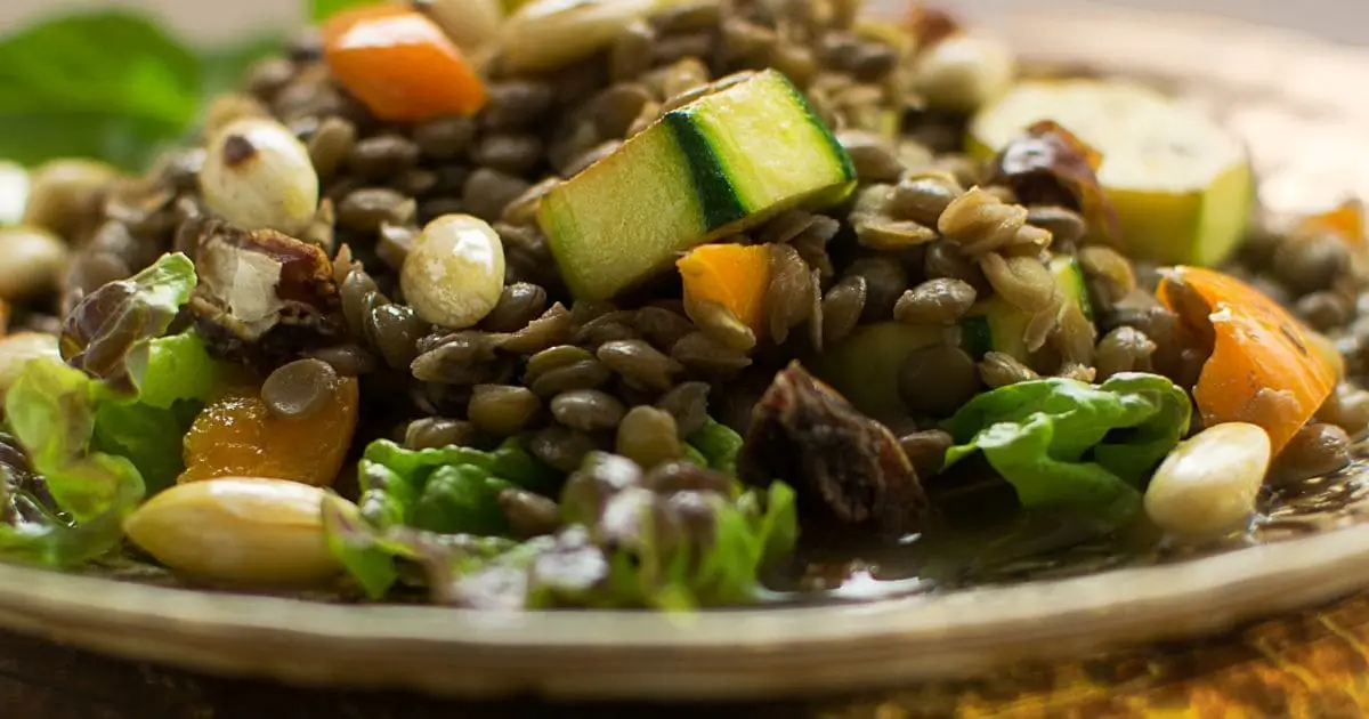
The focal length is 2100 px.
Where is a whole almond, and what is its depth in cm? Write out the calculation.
Position in the image: (239, 532)
Endpoints: (126, 520), (326, 542)
Span in the image = sqrt((326 - 126)**2 + (542 - 520)**2) = 201 px
True span ~ 2.0 cm
Distance from the camera = focal length * true span / span in the image = 2100 * 2.0 / 201 = 20.9 cm
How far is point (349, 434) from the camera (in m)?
0.234
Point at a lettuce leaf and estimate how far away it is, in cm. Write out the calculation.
Position in the image: (566, 562)
Endpoints: (323, 516), (792, 546)
Span in the image = sqrt((792 - 323)**2 + (546 - 516)**2) = 470 px
True span ~ 4.6 cm
Distance from the camera = focal length * true span / span in the image = 2100 * 4.6 / 470 = 20.6 cm
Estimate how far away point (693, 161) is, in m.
0.230
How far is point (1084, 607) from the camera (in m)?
0.196
